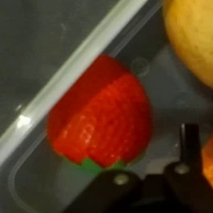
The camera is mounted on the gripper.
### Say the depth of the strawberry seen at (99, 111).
~7 inches

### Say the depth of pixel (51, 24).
~8 inches

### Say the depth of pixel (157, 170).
~8 inches

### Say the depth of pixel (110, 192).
~4 inches

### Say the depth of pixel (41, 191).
~9 inches

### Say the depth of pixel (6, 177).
~8 inches

